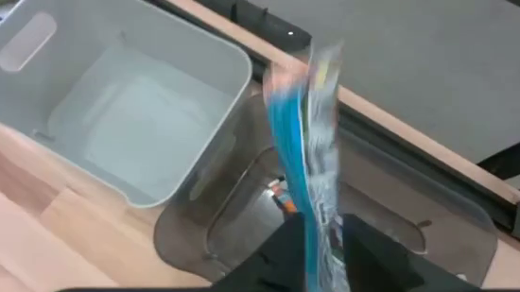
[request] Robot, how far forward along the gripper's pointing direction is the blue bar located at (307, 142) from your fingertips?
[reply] 1.5cm
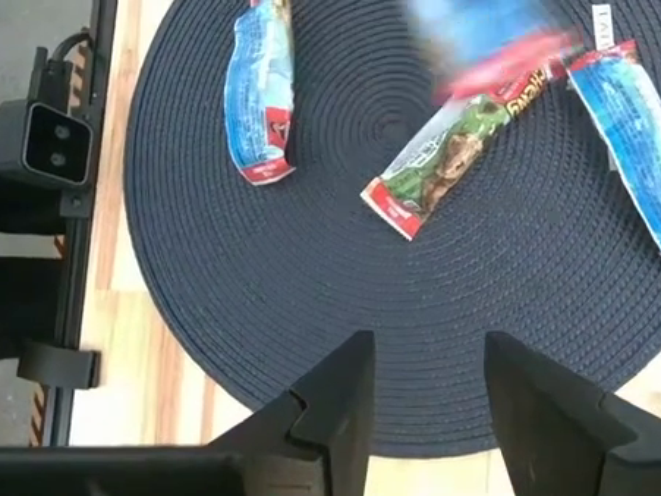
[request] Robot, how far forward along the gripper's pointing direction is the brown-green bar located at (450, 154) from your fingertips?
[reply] 16.3cm
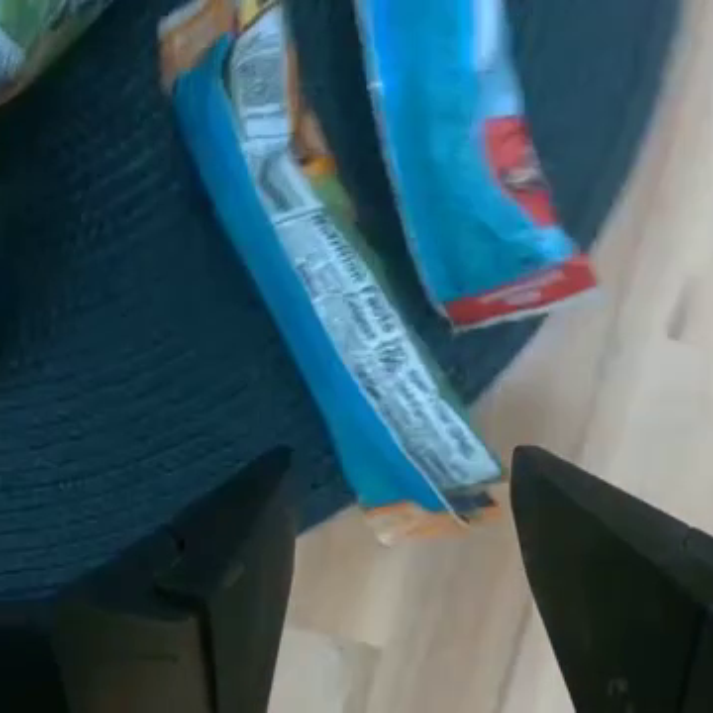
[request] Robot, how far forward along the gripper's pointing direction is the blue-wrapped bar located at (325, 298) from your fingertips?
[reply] 3.4cm
